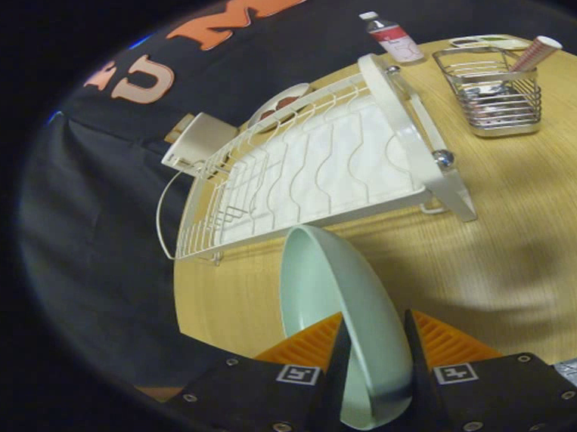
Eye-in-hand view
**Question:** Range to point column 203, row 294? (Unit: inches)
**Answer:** About 19.1 inches.

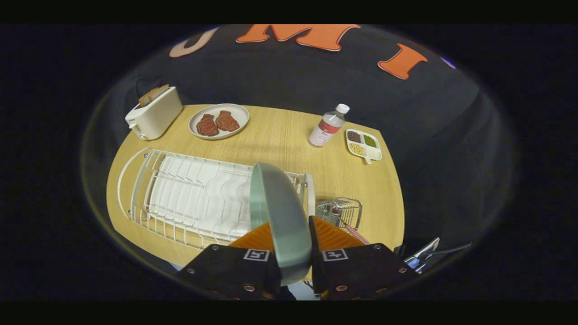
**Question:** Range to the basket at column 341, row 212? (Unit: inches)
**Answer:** About 14.2 inches.

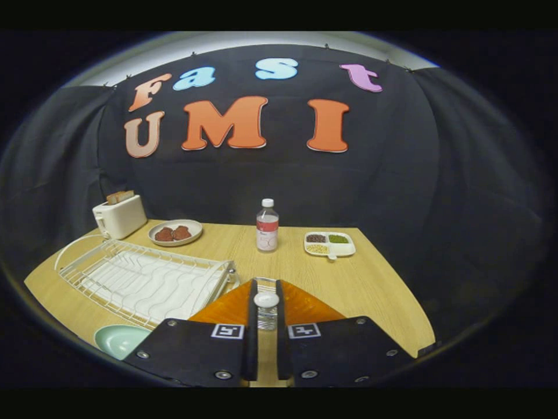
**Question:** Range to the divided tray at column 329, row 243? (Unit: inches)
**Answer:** About 22.3 inches.

